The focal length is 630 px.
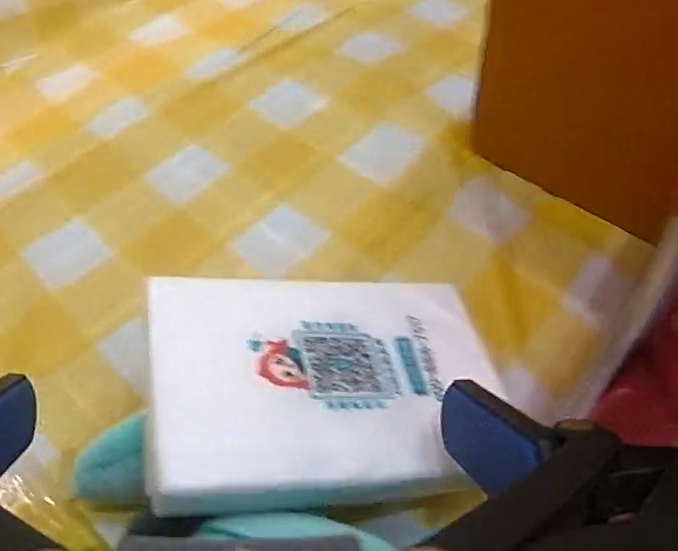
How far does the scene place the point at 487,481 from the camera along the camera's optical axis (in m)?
0.12

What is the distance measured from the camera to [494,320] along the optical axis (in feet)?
0.68

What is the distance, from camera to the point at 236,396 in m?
0.14

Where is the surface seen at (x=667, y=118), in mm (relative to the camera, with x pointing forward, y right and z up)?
(186, 111, 49)

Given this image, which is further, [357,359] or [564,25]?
[564,25]

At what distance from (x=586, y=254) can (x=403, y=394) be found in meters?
0.10

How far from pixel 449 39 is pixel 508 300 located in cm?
16.5

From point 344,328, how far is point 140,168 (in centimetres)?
13.0

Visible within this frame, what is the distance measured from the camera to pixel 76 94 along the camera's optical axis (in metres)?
0.28

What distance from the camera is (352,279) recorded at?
217mm

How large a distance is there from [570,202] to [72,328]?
0.19 m

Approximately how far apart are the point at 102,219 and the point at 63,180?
1.27 inches

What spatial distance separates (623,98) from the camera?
0.635ft

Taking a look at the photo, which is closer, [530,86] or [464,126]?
[530,86]

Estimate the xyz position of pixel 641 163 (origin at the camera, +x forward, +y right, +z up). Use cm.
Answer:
(20.5, 10.9, 3.7)

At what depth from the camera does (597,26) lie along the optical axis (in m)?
0.18

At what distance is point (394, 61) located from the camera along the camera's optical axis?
0.983 ft

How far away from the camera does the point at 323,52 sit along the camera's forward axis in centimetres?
30.4

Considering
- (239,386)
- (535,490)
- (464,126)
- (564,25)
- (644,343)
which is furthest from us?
(464,126)

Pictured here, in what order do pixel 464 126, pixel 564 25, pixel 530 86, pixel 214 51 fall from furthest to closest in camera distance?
pixel 214 51, pixel 464 126, pixel 530 86, pixel 564 25

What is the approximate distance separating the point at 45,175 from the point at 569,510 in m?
0.24

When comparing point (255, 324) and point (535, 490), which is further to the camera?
point (255, 324)

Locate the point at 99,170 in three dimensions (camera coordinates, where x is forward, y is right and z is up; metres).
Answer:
(0.251, -0.100, 0.044)
